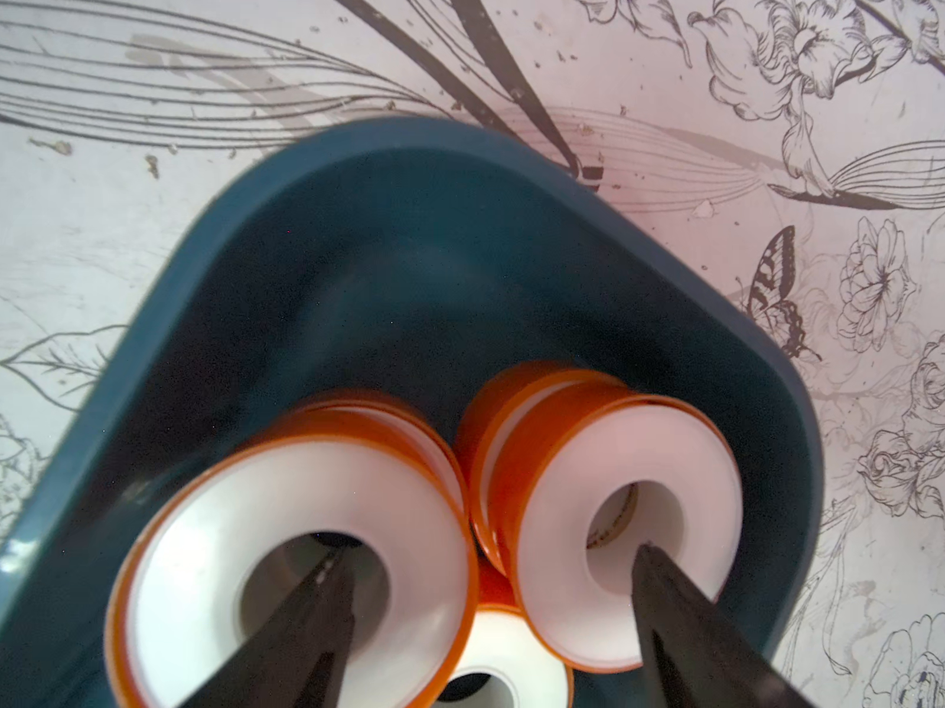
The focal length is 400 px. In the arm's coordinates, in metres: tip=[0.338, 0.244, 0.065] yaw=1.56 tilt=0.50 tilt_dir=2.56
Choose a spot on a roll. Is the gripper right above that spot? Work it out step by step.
Roll: at (325, 475)
Going straight down, the gripper lands at: (476, 532)
Error right in the image ≈ -0.038 m
Error up in the image ≈ 0.026 m
Image right, in the arm's axes = (cos(yaw), sin(yaw)) = (cos(1.56), sin(1.56)) = (0.011, 1.000)
Image up, in the arm's axes = (-sin(yaw), cos(yaw)) = (-1.000, 0.011)
Move = error right · image right + error up · image up = -0.038 · (0.011, 1.000) + 0.026 · (-1.000, 0.011) = (-0.026, -0.038) m
Target = tip + move = (0.338, 0.244) + (-0.026, -0.038) = (0.312, 0.206) m
Distance to move = √((-0.026)² + (-0.038)²) = 0.046 m
Lined up (within 0.02 m)? 0.046 ≥ 0.02, so no
